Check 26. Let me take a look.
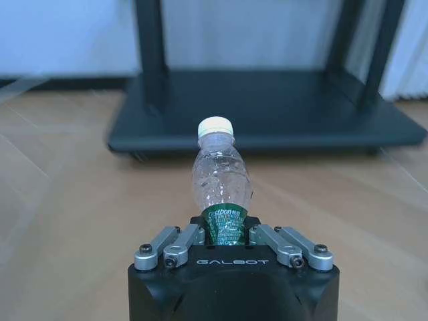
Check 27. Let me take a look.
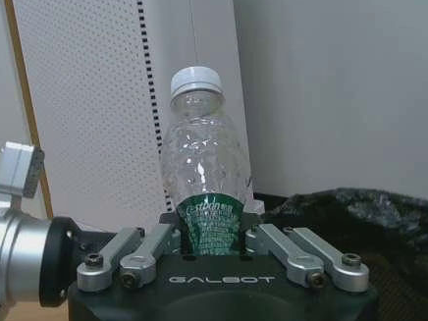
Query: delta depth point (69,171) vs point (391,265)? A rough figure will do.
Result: Something like 744 mm.
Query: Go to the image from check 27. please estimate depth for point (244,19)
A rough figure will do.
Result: It's 1098 mm away.
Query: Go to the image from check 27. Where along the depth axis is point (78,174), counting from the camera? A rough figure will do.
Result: Its depth is about 987 mm.
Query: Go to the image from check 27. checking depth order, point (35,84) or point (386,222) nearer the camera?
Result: Point (386,222) is nearer.
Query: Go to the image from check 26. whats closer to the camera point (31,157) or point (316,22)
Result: I'd say point (31,157).
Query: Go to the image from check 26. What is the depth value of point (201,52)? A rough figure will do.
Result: About 760 mm.
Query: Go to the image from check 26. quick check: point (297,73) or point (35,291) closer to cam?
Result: Should be point (35,291).
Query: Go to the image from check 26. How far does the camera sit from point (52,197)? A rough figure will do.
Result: It's about 446 mm away.
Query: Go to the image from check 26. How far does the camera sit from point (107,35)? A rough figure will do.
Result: 728 mm from the camera.
